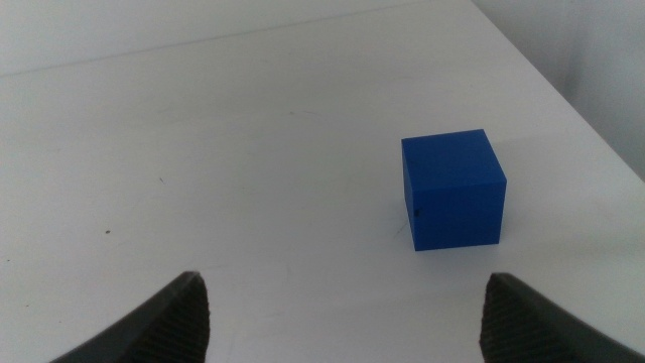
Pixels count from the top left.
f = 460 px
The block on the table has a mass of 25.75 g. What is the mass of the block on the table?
25.75 g.
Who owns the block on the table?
I can't tell from the photo.
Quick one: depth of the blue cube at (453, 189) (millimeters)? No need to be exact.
around 246 millimeters
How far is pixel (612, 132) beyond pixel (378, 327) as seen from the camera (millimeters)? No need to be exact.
around 310 millimeters
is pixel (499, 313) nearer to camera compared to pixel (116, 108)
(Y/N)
Y
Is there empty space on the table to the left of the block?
Yes, the table is clear to the left of the block.
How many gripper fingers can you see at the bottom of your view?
I can see two gripper fingers.
